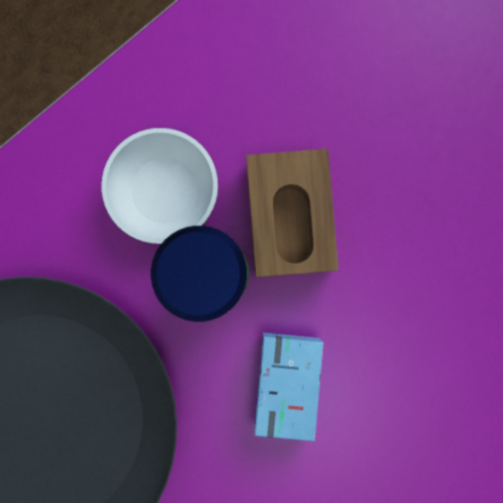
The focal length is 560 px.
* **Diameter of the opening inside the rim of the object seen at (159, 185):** 7.9 centimetres
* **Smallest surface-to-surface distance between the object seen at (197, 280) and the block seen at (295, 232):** 0.5 centimetres
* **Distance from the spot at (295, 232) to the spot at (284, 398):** 12.2 centimetres
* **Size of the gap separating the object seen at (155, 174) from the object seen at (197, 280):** 0.7 centimetres
